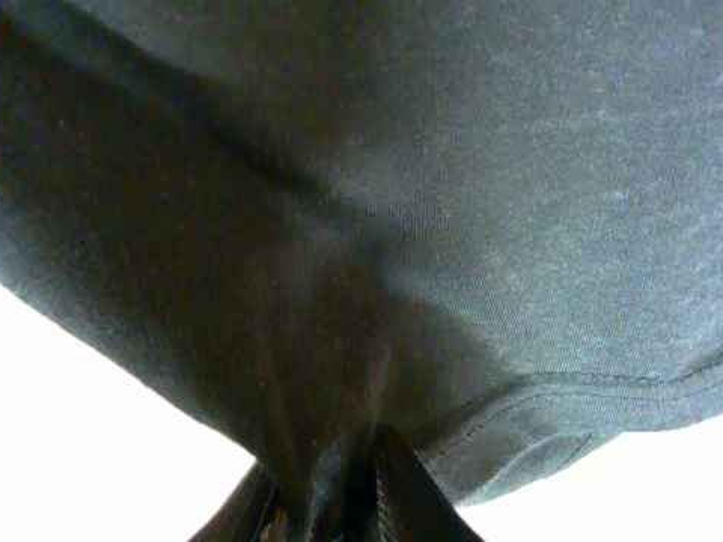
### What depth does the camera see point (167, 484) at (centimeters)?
around 17.4 centimeters

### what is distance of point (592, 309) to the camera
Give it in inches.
around 5.7 inches

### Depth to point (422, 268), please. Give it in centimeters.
around 12.7 centimeters

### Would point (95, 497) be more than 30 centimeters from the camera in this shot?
no

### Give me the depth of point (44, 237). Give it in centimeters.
around 10.3 centimeters

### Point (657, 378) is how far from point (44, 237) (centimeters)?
around 18.0 centimeters

